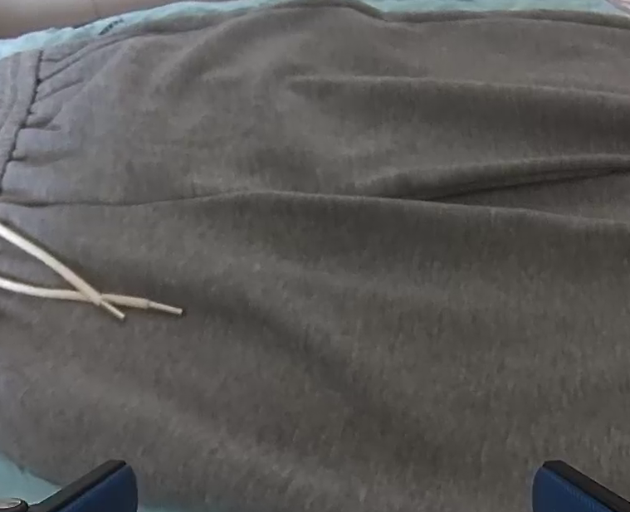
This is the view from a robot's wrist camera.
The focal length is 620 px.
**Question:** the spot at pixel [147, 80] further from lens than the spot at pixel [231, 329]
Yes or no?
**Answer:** yes

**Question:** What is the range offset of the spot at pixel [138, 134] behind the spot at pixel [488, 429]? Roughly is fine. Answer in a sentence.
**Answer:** The spot at pixel [138, 134] is farther by 168 mm.

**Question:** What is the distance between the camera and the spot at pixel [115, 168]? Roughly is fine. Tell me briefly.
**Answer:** About 465 mm from the camera.

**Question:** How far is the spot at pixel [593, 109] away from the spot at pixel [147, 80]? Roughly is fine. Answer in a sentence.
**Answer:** The distance is about 372 mm.

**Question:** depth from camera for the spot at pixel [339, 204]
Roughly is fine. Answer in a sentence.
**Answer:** It's 401 mm away.

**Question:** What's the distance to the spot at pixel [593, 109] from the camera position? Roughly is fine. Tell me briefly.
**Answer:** Roughly 426 mm from the viewpoint.

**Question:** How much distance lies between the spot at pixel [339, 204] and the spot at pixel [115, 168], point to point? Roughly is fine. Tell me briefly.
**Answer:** About 186 mm, straight-line.

